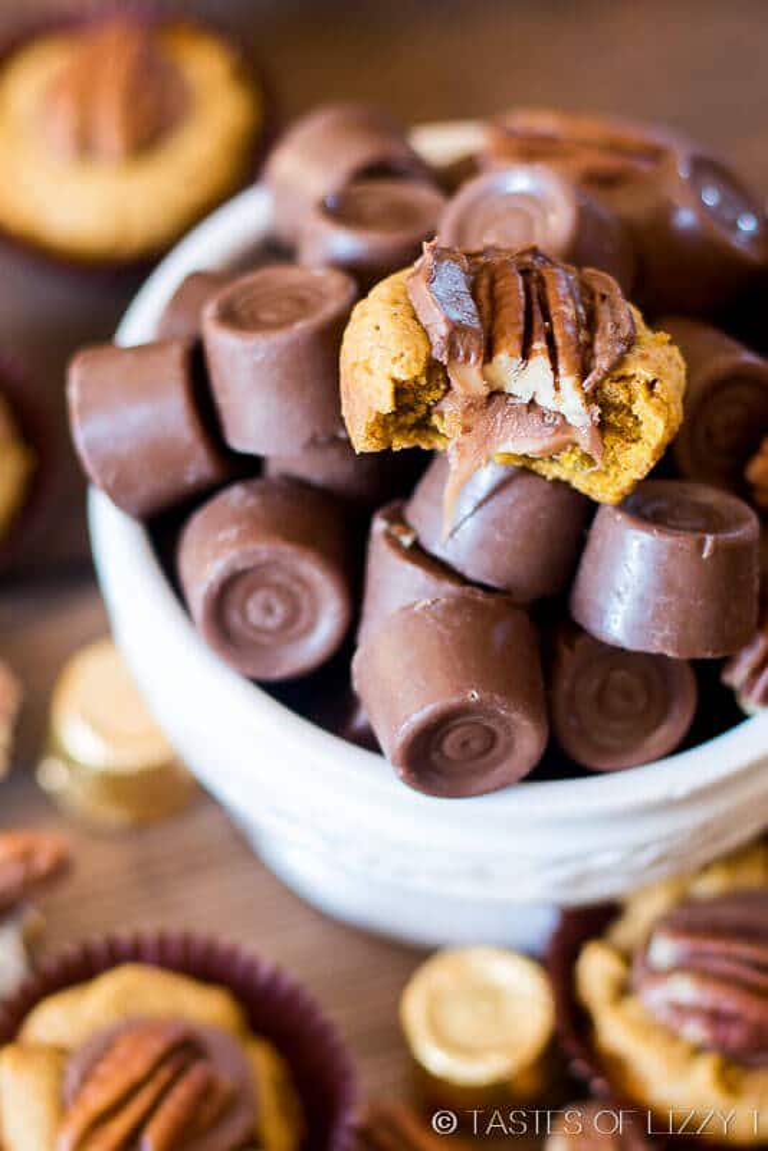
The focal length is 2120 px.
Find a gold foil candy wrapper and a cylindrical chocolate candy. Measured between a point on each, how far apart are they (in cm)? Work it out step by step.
Gold foil candy wrapper: at (108, 747), depth ≈ 29.5 cm
Cylindrical chocolate candy: at (455, 692), depth ≈ 22.4 cm
Gap in the image plane ≈ 4.7 cm
Depth gap = 29.5 - 22.4 = 7.1 cm
Distance = sqrt(gap in the image plane^2 + depth gap^2) = sqrt(4.7^2 + 7.1^2) = 8.5 cm
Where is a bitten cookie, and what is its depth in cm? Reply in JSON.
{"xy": [511, 371], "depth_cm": 21.8}
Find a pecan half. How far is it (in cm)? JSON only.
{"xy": [521, 325], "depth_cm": 21.6}
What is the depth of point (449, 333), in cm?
21.5
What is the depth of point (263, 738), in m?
0.235
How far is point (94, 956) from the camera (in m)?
0.271
